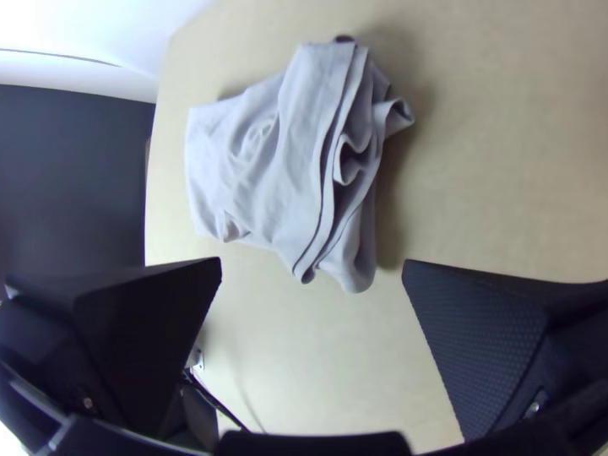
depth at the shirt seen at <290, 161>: 24.2 centimetres
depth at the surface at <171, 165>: 51.9 centimetres
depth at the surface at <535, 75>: 13.5 centimetres
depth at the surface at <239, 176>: 29.5 centimetres
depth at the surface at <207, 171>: 35.0 centimetres
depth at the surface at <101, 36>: 50.2 centimetres
